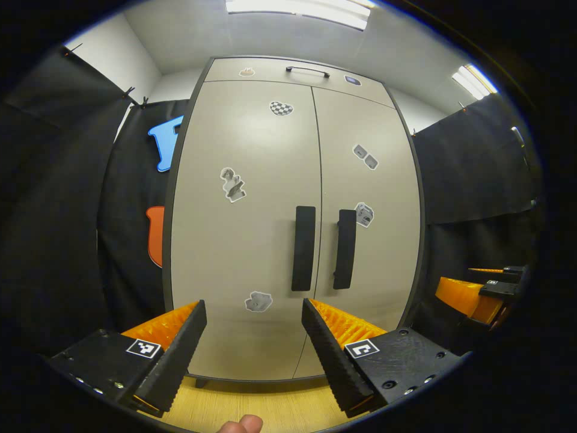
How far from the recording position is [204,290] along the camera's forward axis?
0.893 feet

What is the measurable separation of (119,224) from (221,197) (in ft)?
2.21

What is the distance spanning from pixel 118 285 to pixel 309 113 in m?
1.01

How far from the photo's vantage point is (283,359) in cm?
28.9

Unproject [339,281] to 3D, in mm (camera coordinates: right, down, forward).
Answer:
(86, 118, 290)

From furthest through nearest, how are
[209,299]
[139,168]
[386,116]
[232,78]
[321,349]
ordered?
1. [139,168]
2. [386,116]
3. [232,78]
4. [209,299]
5. [321,349]

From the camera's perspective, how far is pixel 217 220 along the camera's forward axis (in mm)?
285

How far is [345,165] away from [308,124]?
11.3cm

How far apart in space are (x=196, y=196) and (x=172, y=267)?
0.14 meters

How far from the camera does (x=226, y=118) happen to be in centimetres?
30.1

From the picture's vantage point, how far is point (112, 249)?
0.56 m

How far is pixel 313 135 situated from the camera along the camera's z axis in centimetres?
33.4

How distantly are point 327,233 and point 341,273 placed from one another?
0.08 m

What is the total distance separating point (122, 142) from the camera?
602 mm

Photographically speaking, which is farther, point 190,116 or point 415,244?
point 415,244

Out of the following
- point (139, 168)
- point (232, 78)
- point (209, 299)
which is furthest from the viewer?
point (139, 168)

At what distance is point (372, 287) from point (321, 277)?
11.8cm

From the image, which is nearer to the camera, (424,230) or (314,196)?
(314,196)

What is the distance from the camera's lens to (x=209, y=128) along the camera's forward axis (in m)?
0.29

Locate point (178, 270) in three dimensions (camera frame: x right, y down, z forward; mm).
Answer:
(-177, 102, 264)

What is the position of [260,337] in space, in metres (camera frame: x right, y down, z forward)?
(-0.042, 0.250, 0.285)

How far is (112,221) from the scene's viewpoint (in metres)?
0.57
